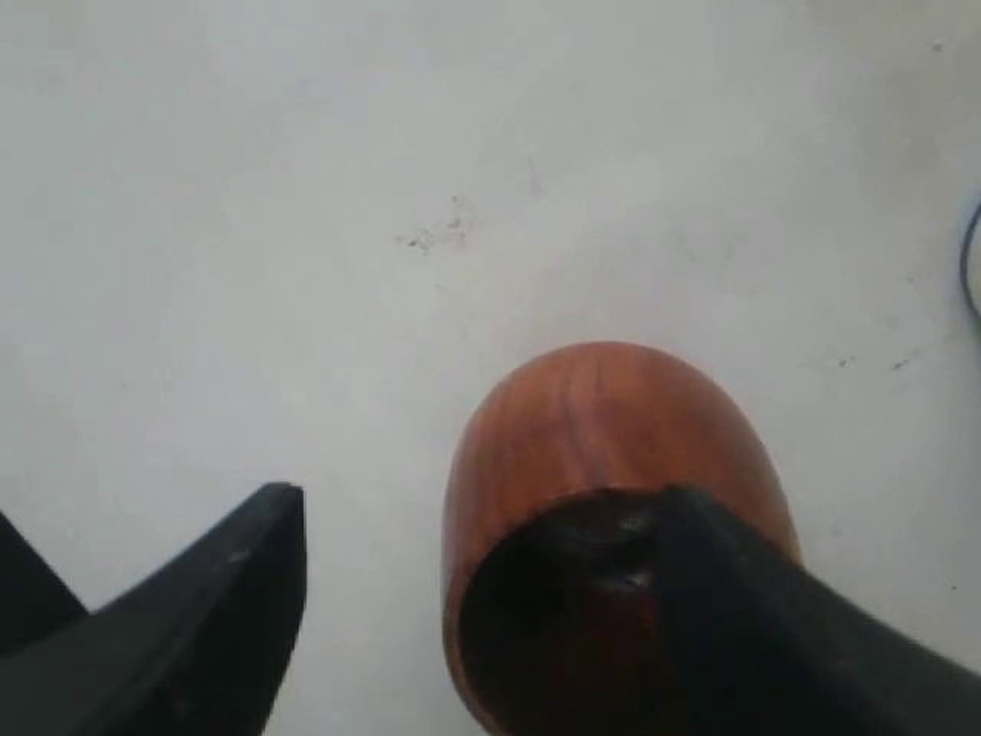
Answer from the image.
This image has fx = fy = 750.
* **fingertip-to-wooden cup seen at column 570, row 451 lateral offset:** right by 1.5 cm
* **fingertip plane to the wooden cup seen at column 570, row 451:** 1.7 cm
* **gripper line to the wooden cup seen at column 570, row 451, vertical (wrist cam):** up by 0.5 cm
